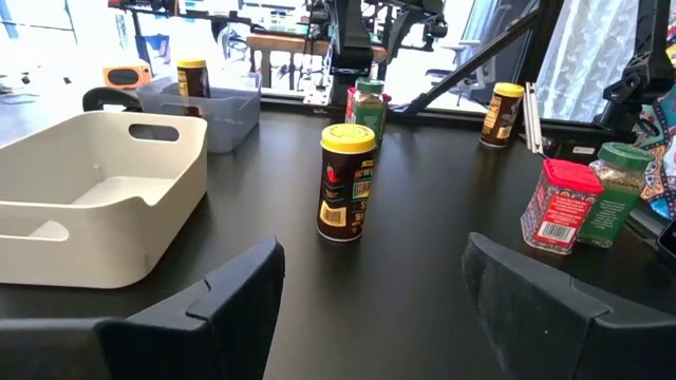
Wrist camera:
1. What is the projected distance from the fingertips to the green-lidded jar seen at x=623, y=162 along the approach direction? No need to be exact.
24 cm
2. What is the projected distance from the fingertips to the white bin seen at x=101, y=188 along the approach direction? No need to be exact.
29 cm
3. What is the projected distance from the fingertips to the red square-topped box seen at x=568, y=189 along the approach direction? No need to be exact.
22 cm
4. Lateral shift needed to align the end effector with the red square-topped box seen at x=568, y=189? No need to be exact.
21 cm to the right
5. Right or left: which way to slide the gripper toward the white bin seen at x=101, y=188?
left
6. Which side would I find the green-lidded jar seen at x=623, y=162 on relative to my fingers, left or right?
right
